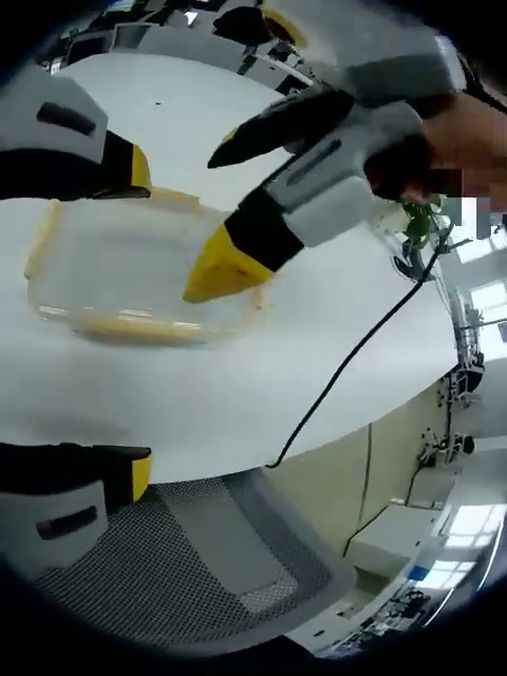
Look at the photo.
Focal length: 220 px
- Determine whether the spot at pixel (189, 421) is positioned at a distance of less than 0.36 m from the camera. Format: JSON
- {"result": true}
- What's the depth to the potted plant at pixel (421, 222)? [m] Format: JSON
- {"result_m": 0.389}
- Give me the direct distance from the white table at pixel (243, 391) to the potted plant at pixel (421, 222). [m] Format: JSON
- {"result_m": 0.577}
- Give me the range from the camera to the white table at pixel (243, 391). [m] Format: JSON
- {"result_m": 0.236}
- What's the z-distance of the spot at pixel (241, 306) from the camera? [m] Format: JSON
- {"result_m": 0.252}
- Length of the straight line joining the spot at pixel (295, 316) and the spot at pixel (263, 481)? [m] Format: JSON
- {"result_m": 0.211}
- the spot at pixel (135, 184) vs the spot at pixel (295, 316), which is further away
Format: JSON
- {"result": "spot at pixel (295, 316)"}
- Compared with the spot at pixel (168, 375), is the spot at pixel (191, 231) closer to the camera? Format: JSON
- {"result": false}
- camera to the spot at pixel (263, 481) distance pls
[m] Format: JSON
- {"result_m": 0.215}
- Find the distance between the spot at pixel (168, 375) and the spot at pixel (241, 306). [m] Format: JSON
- {"result_m": 0.110}
